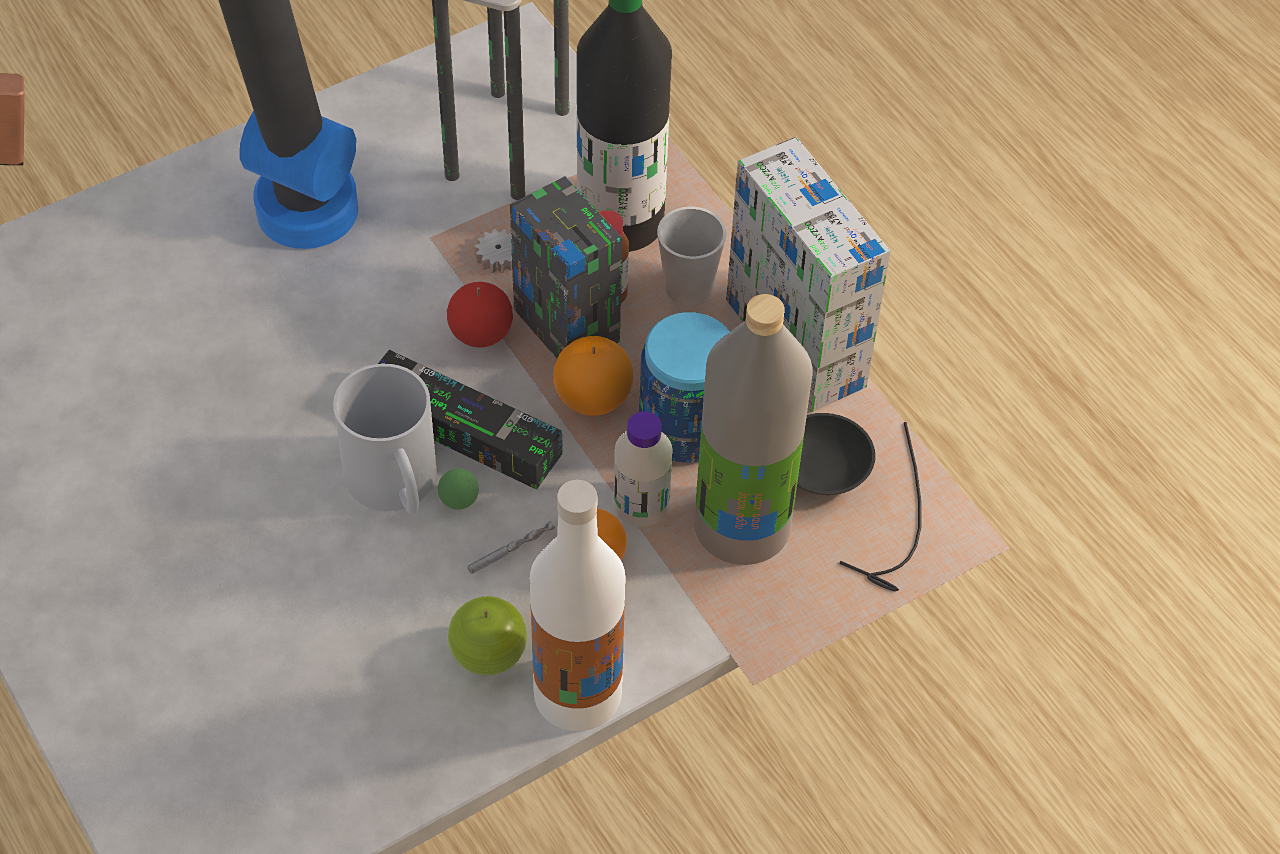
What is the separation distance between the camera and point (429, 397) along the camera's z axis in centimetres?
194.3

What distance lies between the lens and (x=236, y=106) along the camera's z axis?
125.83 inches

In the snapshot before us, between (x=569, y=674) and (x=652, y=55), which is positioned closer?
(x=569, y=674)

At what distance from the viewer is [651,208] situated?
2153 mm

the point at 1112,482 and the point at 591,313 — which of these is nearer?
the point at 591,313

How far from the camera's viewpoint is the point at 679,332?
6.471ft

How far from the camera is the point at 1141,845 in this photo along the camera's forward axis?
8.332 feet

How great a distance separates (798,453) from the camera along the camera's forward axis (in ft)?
6.155

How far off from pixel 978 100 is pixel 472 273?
1.298m

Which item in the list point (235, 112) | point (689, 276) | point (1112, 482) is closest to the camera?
point (689, 276)

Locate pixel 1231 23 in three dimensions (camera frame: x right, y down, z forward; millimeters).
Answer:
(899, -613, 3342)

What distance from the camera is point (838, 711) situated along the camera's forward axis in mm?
2634

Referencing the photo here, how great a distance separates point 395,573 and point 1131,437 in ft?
4.149

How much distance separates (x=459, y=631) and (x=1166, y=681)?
1.134 m

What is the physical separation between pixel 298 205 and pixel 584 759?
79.3 centimetres

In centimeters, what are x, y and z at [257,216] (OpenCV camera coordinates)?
(-38.0, -20.9, 218.5)

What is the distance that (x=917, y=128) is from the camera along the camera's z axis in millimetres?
3200

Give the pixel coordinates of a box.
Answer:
(565,267)
